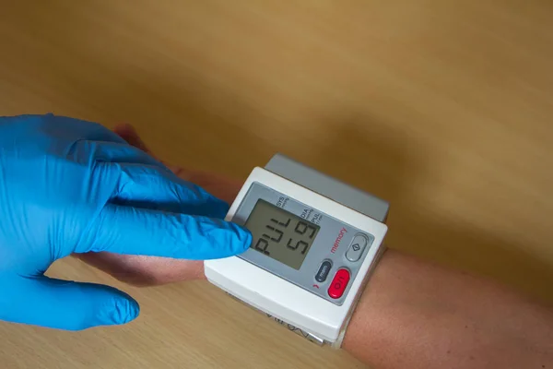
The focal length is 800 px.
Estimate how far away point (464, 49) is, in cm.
49.7
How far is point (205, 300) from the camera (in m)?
0.434
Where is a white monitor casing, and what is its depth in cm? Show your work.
Location: (286, 291)
Endpoints: (227, 219), (354, 303)
Size in pixels = sqrt((354 - 227)^2 + (303 - 219)^2) = 152 px
Actual size: about 7.2 cm
Depth = focal length * actual size / size in pixels = 800 * 7.2 / 152 = 37.9 cm
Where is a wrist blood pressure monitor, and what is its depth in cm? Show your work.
Location: (302, 248)
Endpoints: (295, 161), (311, 340)
Size in pixels = sqrt((311 - 295)^2 + (340 - 161)^2) = 180 px
Actual size: about 8.6 cm
Depth = focal length * actual size / size in pixels = 800 * 8.6 / 180 = 38.2 cm
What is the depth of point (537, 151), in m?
0.465
